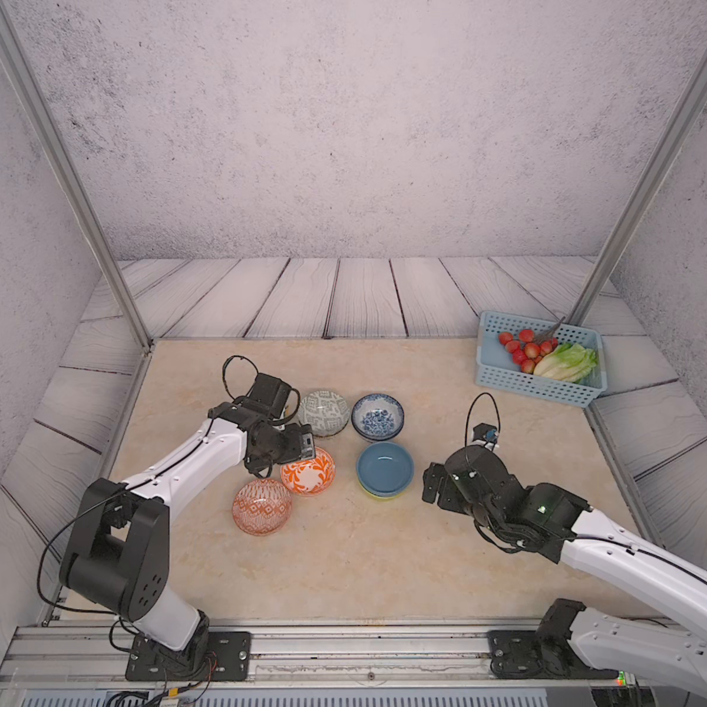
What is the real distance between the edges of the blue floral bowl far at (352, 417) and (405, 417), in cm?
12.2
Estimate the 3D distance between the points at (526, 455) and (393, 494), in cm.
34.4
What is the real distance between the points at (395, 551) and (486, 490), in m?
0.347
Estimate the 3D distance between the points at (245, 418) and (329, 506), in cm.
37.1
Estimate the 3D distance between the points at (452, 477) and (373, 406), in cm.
43.5
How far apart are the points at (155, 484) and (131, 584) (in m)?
0.100
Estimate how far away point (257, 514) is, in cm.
90.5
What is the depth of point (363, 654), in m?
0.757
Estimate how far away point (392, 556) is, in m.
0.857
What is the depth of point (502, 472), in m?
0.587
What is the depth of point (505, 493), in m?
0.584
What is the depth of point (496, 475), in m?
0.583
